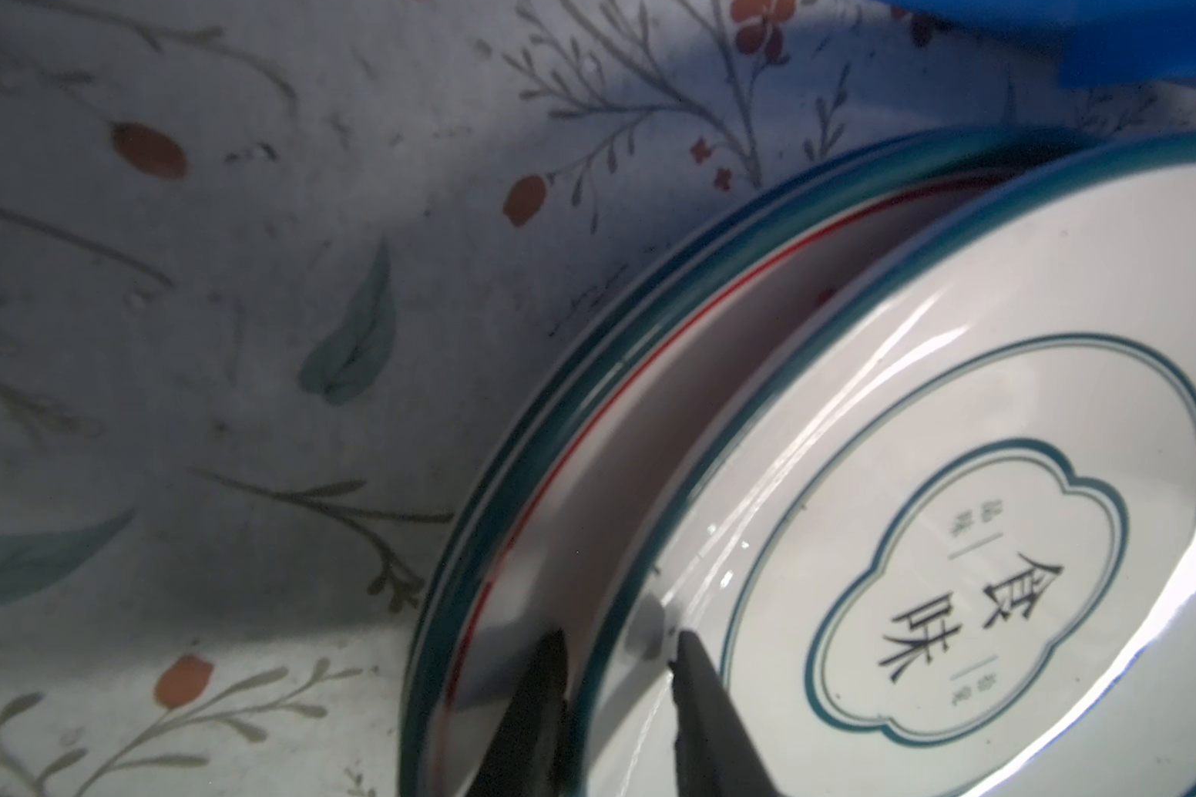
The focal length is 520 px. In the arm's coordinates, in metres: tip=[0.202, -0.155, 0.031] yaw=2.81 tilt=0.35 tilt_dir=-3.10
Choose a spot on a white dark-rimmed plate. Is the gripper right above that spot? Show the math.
White dark-rimmed plate: at (996, 543)
Spot straight below the gripper: (610, 666)
Offset right in the image ≈ 0.093 m
Offset up in the image ≈ 0.002 m
Image right, in the arm's axes = (cos(yaw), sin(yaw)) = (cos(2.81), sin(2.81)) = (-0.946, 0.326)
Image up, in the arm's axes = (-sin(yaw), cos(yaw)) = (-0.326, -0.946)
Move = offset right · image right + offset up · image up = 0.093 · (-0.946, 0.326) + 0.002 · (-0.326, -0.946) = (-0.089, 0.028) m
New position = tip + move = (0.202, -0.155) + (-0.089, 0.028) = (0.113, -0.127) m
Length of the move = √((-0.089)² + 0.028²) = 0.093 m
Lined up (within 0.02 m)? 0.093 ≥ 0.02, so no
